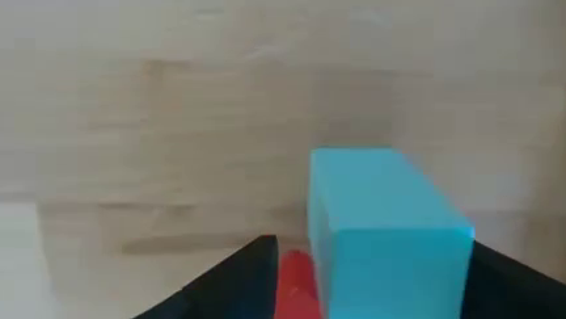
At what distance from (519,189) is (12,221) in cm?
18.1

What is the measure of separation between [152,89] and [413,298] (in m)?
0.10

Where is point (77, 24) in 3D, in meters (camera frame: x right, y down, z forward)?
(-0.059, -0.039, 0.132)

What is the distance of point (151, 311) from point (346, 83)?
0.311 ft

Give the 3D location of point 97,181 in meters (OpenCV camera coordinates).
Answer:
(-0.061, 0.008, 0.148)

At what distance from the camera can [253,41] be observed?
13.3cm

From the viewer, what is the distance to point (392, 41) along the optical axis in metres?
0.13

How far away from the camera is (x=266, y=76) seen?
13.7 centimetres

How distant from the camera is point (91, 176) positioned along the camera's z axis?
148 millimetres

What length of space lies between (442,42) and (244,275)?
0.326 ft

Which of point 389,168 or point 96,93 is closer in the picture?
point 389,168

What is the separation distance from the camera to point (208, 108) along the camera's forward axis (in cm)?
14.0

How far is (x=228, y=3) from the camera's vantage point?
0.13m

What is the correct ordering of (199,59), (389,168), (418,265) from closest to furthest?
(418,265), (389,168), (199,59)

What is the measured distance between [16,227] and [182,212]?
0.06 meters

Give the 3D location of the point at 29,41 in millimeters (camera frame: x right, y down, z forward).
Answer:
(-74, -34, 133)

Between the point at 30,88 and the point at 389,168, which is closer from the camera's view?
the point at 389,168

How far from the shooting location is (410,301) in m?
0.08

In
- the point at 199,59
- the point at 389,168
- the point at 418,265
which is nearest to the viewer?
the point at 418,265

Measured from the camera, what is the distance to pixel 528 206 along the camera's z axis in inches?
5.95

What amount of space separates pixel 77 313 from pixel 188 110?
91 mm

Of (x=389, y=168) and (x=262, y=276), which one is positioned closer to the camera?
(x=262, y=276)

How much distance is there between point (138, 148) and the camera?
0.473 ft
